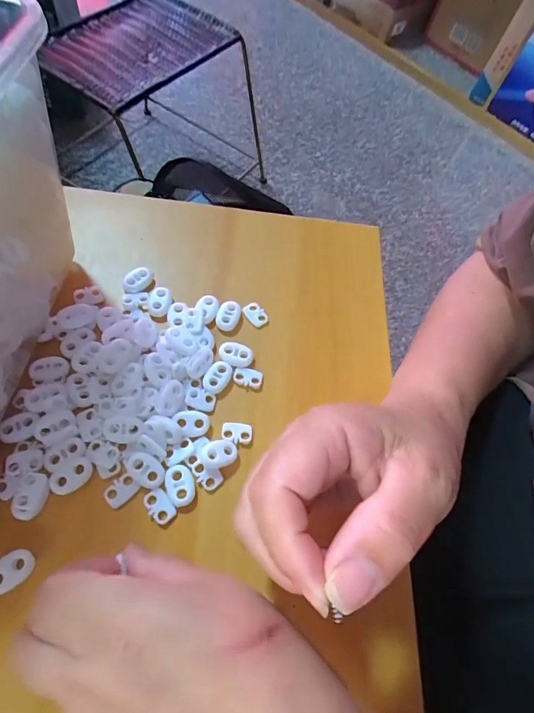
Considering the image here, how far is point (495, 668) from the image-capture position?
0.728ft

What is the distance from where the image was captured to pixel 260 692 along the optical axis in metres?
0.130

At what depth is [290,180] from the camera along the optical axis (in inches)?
45.16

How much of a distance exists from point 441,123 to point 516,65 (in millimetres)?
238

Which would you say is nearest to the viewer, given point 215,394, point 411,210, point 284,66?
point 215,394

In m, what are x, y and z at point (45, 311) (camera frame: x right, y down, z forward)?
(-0.141, -0.029, 0.259)

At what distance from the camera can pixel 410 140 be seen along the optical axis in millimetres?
1274

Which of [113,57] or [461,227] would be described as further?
[461,227]

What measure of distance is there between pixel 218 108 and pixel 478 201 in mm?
873

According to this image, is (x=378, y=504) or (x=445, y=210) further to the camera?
(x=445, y=210)

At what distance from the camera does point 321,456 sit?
14.6 cm

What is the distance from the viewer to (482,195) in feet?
3.981

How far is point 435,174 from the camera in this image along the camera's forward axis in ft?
4.026

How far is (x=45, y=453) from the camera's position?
22.3cm

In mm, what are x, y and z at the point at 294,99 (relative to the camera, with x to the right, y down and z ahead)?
(91, -852, 1347)

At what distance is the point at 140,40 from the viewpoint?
888 millimetres

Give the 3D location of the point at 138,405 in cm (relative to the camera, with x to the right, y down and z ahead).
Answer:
(-7.4, 2.8, 23.5)

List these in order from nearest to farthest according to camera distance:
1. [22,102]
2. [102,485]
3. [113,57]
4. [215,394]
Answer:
1. [22,102]
2. [102,485]
3. [215,394]
4. [113,57]

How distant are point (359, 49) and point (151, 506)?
1807 millimetres

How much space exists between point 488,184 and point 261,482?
4.602 feet

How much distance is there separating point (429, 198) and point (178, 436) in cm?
117.5

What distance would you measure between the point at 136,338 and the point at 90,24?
3.478 ft

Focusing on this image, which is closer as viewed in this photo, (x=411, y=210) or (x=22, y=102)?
(x=22, y=102)
